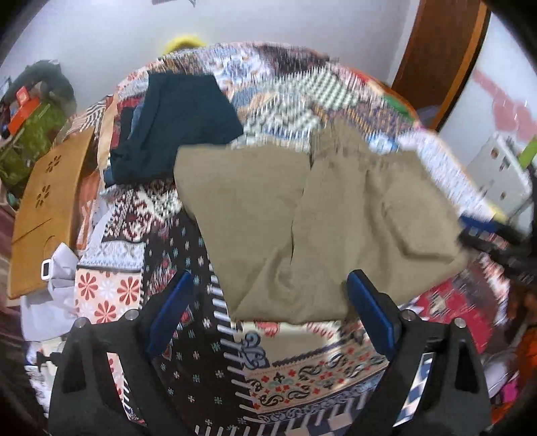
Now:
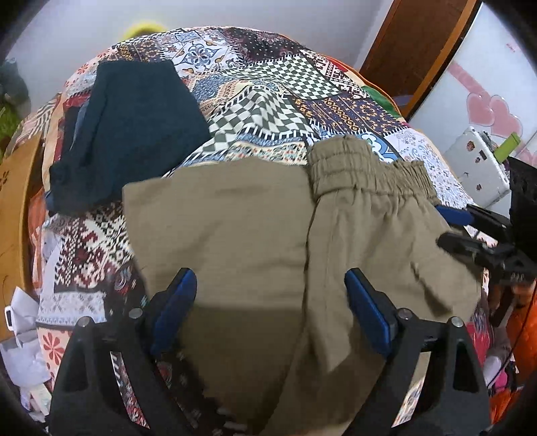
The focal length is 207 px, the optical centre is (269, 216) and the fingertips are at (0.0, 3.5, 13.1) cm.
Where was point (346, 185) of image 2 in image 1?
[331, 151]
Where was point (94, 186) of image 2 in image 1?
[149, 165]
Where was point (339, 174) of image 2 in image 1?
[327, 144]
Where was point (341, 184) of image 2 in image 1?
[328, 150]
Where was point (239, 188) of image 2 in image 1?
[258, 158]
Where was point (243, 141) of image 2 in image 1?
[267, 136]
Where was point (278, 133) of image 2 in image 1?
[295, 130]
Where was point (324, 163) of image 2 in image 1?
[317, 140]
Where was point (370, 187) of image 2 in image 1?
[352, 153]
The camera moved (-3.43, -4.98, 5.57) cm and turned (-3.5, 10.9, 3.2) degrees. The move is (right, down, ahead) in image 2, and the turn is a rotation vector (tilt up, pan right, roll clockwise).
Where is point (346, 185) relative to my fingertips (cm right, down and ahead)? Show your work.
In image 1: (331, 151)
Lens distortion: small
Without the rotation = (331, 151) rotated by (3.5, -10.9, -3.2) degrees = (287, 137)
Disparity in x = 287 − 346 = -59 px
Pixels from centre = 287 − 269 = 18 px
Depth = (focal length × move right − pixels from centre × move ahead) / disparity = (207 × (-3.43) − 18 × 5.57) / (-59) = (-710.01 − 100.26) / (-59) = -810.27 / (-59) = 13.7 cm
Right of the camera ≈ 5.4 cm
Down from the camera ≈ -2.1 cm
From the fingertips = (right, down, depth) − fingertips = (5.4, -2.1, 13.7) − (0.0, 3.5, 13.1) = (5.4, -5.6, 0.6) cm
Between the fingers? no
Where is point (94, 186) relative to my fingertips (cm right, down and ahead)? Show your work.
In image 1: (149, 165)
Lens distortion: significant, but it mostly cancels in the depth
Without the rotation = (149, 165) rotated by (3.5, -10.9, -3.2) degrees = (82, 152)
Disparity in y = 152 − 186 = -34 px
Pixels from centre = 152 − 216 = -64 px
Depth = (focal length × move down − pixels from centre × move ahead) / disparity = (207 × (-4.98) − (-64) × 5.57) / (-34) = (-1030.86 − (-356.48)) / (-34) = -674.38 / (-34) = 19.8 cm
Right of the camera ≈ -23.2 cm
Down from the camera ≈ -3.9 cm
From the fingertips = (right, down, depth) − fingertips = (-23.2, -3.9, 19.8) − (0.0, 3.5, 13.1) = (-23.2, -7.4, 6.7) cm
Between the fingers? no
